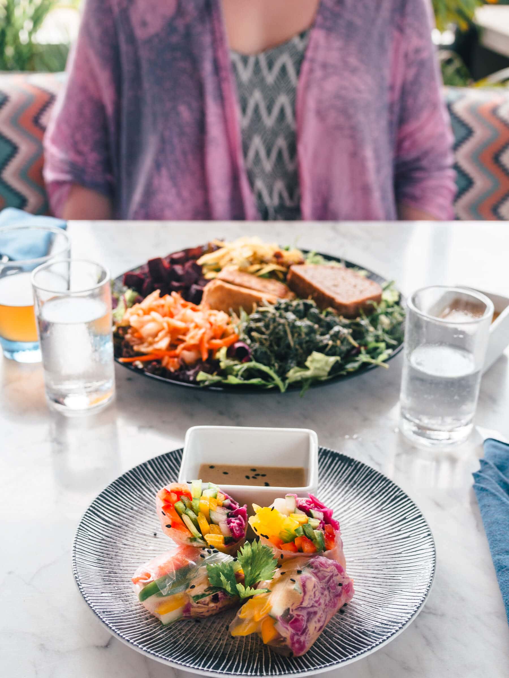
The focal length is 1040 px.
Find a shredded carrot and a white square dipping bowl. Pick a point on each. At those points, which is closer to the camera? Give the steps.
Shredded carrot: at (176, 330), depth ≈ 99.1 cm
White square dipping bowl: at (252, 454), depth ≈ 81.6 cm
Compare the depths: 81.6 < 99.1
Closer: white square dipping bowl
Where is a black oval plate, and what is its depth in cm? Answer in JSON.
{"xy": [251, 388], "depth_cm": 93.1}
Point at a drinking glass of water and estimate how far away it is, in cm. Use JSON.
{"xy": [443, 363], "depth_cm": 89.3}
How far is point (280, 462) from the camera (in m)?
0.822
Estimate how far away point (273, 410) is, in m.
0.959
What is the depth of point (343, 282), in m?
1.090
